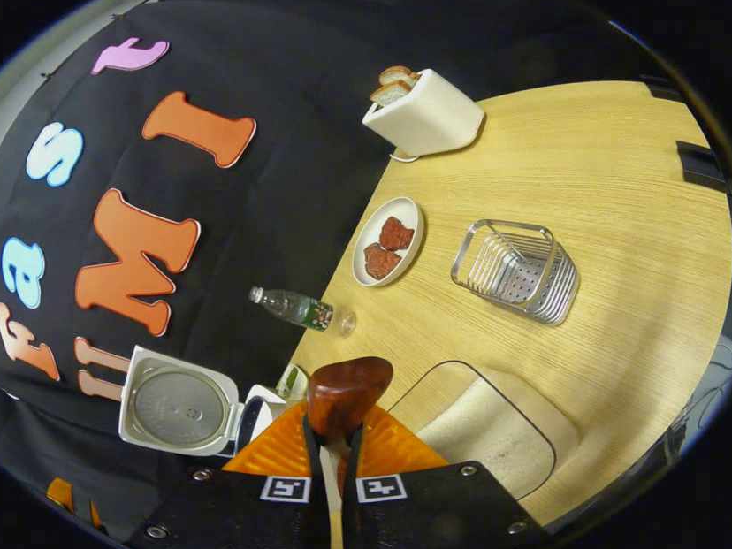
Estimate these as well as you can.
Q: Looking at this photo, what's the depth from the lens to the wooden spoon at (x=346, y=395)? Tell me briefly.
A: Estimated at 91 mm.
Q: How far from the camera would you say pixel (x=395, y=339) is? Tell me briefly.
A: 457 mm from the camera.
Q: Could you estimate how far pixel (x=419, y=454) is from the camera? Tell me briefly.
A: I'd say 84 mm.
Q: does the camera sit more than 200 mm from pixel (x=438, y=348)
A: yes
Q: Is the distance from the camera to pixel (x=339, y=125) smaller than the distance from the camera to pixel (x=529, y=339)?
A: no
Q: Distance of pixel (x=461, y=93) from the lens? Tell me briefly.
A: It's about 372 mm away.
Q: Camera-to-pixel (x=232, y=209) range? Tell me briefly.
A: The camera is 605 mm from pixel (x=232, y=209).
